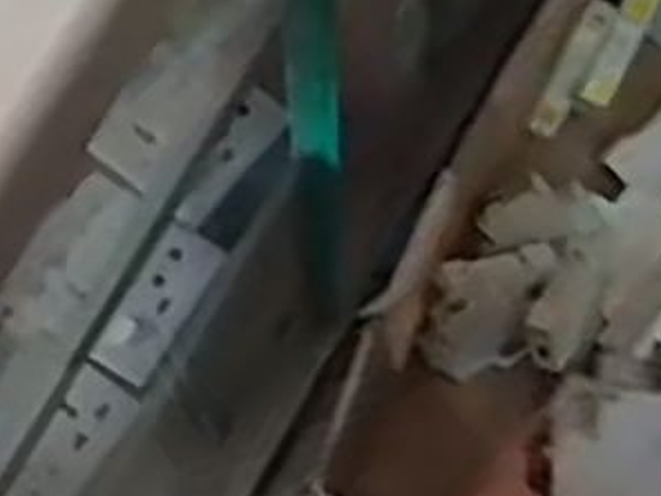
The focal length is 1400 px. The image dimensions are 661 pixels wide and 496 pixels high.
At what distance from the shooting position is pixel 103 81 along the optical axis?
0.33 m

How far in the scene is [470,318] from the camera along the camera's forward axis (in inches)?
34.05

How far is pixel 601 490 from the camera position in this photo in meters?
0.58

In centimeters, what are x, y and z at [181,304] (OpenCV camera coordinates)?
(-8.0, 3.1, 76.2)

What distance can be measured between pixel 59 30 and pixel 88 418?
455mm

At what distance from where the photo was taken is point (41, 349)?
73.9 centimetres

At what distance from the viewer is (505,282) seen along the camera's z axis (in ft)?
2.85

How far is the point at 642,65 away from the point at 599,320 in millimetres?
178

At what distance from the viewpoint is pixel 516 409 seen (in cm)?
91.6

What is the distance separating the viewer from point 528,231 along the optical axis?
2.905 feet

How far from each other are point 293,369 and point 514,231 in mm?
495

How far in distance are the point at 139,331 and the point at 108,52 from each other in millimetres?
441

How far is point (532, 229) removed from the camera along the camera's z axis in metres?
0.88

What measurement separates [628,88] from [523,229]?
5.11 inches

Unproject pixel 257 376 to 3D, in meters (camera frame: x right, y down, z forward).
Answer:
(-0.068, 0.122, 1.329)

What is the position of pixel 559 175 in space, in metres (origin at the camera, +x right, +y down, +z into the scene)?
(0.152, -0.048, 0.929)

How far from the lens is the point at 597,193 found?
3.043 ft
